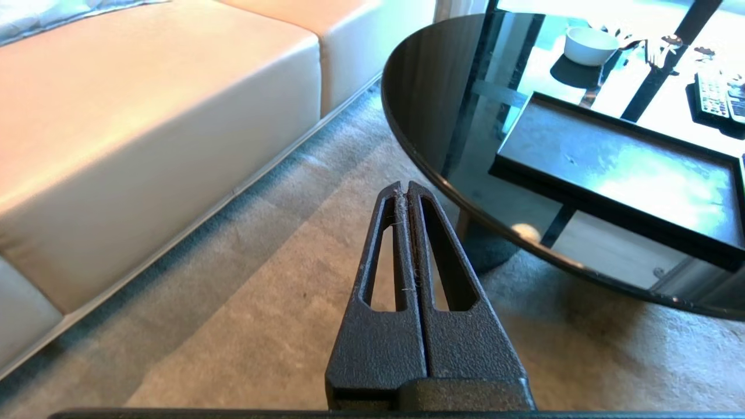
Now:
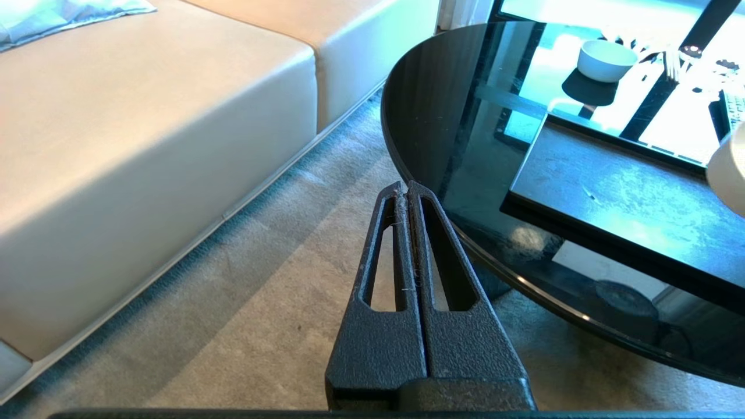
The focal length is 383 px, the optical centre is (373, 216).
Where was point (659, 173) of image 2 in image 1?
[633, 142]
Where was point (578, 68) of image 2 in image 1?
[565, 54]
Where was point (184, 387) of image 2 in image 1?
[198, 346]
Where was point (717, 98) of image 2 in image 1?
[692, 80]
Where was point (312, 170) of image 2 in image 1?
[316, 155]
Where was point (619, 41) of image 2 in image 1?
[604, 29]
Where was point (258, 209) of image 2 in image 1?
[264, 189]
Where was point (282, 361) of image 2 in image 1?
[289, 324]
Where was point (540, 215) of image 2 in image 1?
[522, 174]
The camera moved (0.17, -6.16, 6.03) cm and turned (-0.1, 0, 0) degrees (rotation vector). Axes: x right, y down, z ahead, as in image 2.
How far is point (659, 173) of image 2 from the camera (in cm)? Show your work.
Match in image 1: (633, 142)
Lens distortion: small
Corrected for the turn = (633, 142) rotated by (0.1, 0, 0) degrees = (633, 141)
Shift in y = 141 - 173 = -32 px
Pixels from centre = 141 - 216 = -75 px
Depth = (focal length * move down - pixels from centre * move ahead) / shift = (383 * (-6.16) - (-75) * 6.03) / (-32) = (-2359.28 - (-452.25)) / (-32) = -1907.03 / (-32) = 59.6 cm
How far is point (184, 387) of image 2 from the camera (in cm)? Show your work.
Match in image 1: (198, 346)
Lens distortion: small
Corrected for the turn = (198, 346) rotated by (0.1, 0, 0) degrees = (198, 345)
Shift in y = 345 - 387 = -42 px
Pixels from centre = 345 - 216 = 129 px
Depth = (focal length * move down - pixels from centre * move ahead) / shift = (383 * (-6.16) - 129 * 6.03) / (-42) = (-2359.28 - 777.87) / (-42) = -3137.15 / (-42) = 74.7 cm
